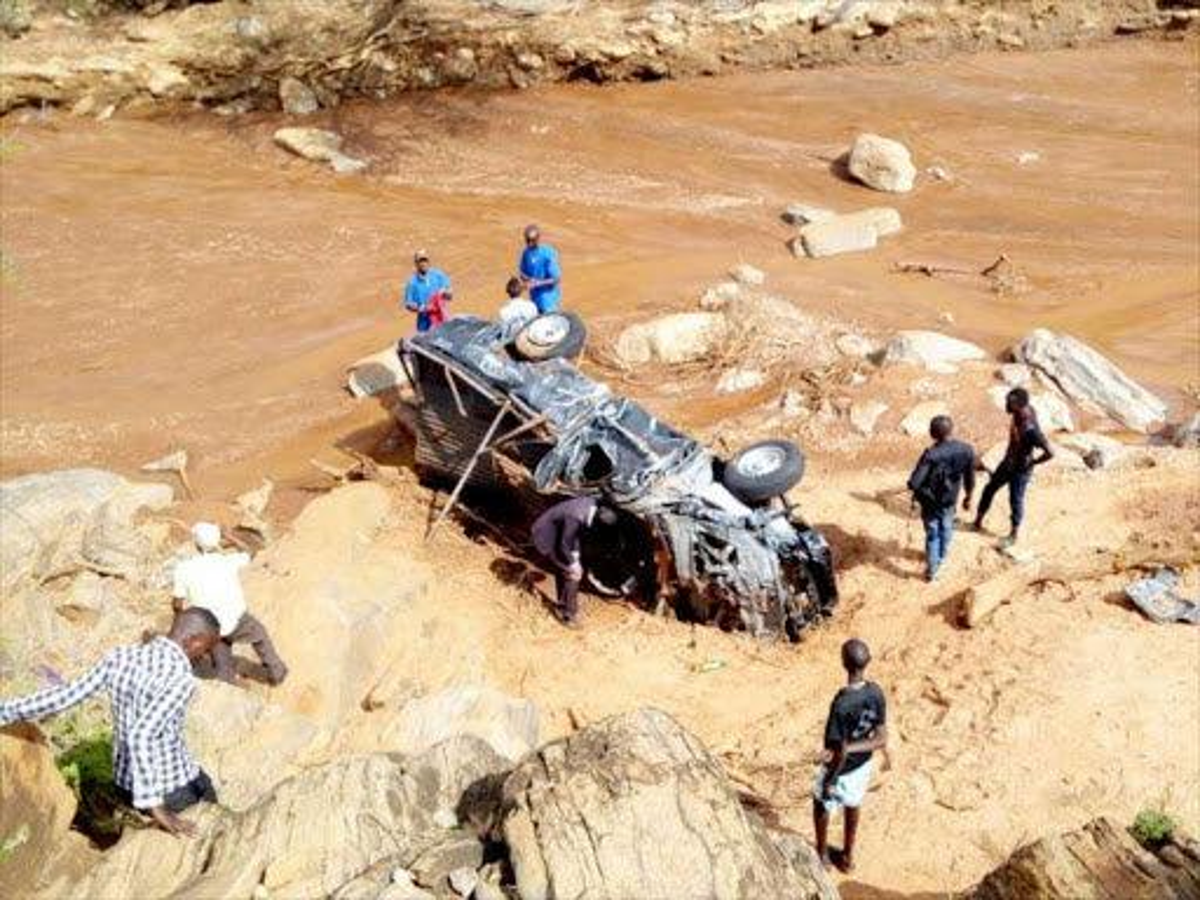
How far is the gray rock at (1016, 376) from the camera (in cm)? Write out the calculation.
Endpoints: (994, 375), (1032, 374)
Real span ≈ 38.0 cm
Span in pixels = √((1032 − 994)² + (375 − 374)²) = 38 px
Focal length ≈ 1140 px
Distance from the camera = focal length × real span / span in pixels = 1140 × 38.0 / 38 = 1140.0 cm
